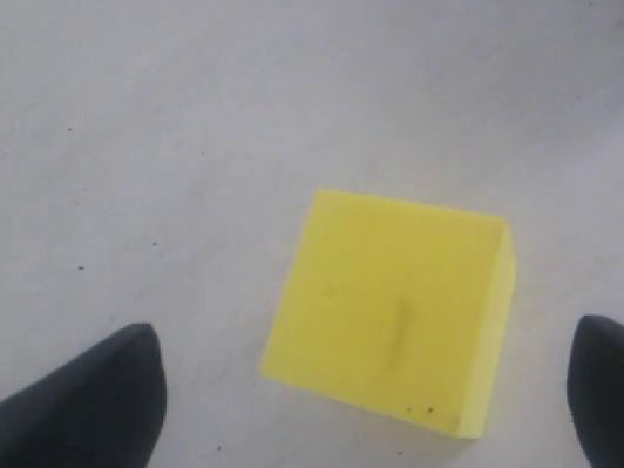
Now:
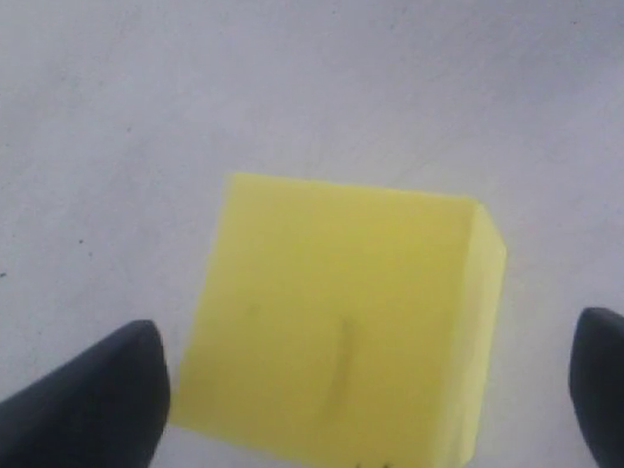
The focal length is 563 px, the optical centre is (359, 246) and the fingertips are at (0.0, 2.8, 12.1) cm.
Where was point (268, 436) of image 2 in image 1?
[340, 384]
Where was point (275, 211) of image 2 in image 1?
[351, 219]
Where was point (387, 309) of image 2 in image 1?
[435, 296]
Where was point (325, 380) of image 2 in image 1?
[386, 344]
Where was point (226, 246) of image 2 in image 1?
[312, 243]
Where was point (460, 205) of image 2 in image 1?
[493, 223]
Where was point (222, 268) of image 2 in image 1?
[308, 258]
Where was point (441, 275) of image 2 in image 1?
[476, 273]
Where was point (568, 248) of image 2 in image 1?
[568, 271]
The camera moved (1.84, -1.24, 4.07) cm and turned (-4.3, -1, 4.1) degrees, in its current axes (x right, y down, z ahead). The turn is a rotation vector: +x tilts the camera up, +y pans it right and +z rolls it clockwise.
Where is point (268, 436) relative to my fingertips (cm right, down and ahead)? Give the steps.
Same point in image 1: (340, 384)
Lens distortion: small
Corrected for the turn = (340, 384) rotated by (4.3, 1, -4.1) degrees = (358, 341)
Disparity in y = 341 − 436 = -95 px
Pixels from centre = 341 − 246 = 95 px
Depth = (focal length × move down − pixels from centre × move ahead) / disparity = (563 × (-1.24) − 95 × 4.07) / (-95) = (-698.12 − 386.65) / (-95) = -1084.77 / (-95) = 11.4 cm
Right of the camera = (x − centre x) × depth / focal length = (268 − 359) × 11.4 / 563 = -1.8 cm
Down from the camera = (y − centre y) × depth / focal length = (436 − 246) × 11.4 / 563 = 3.8 cm
From the fingertips = (right, down, depth) − fingertips = (-1.8, 3.8, 11.4) − (0.0, 2.8, 12.1) = (-1.8, 1.0, -0.7) cm
Would the fingertips close on that exact spot? yes
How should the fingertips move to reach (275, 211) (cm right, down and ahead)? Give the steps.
Same point in image 1: (351, 219)
Lens distortion: small
Corrected for the turn = (351, 219) rotated by (4.3, 1, -4.1) degrees = (357, 177)
Disparity in x = 357 − 275 = 82 px
Pixels from centre = 357 − 359 = -2 px
Depth = (focal length × move right − pixels from centre × move ahead) / disparity = (563 × 1.84 − (-2) × 4.07) / 82 = (1035.92 − (-8.14)) / 82 = 1044.06 / 82 = 12.7 cm
Right of the camera = (x − centre x) × depth / focal length = (275 − 359) × 12.7 / 563 = -1.9 cm
Down from the camera = (y − centre y) × depth / focal length = (211 − 246) × 12.7 / 563 = -0.8 cm
From the fingertips = (right, down, depth) − fingertips = (-1.9, -0.8, 12.7) − (0.0, 2.8, 12.1) = (-1.9, -3.6, 0.6) cm
Would the fingertips close on that exact spot? no
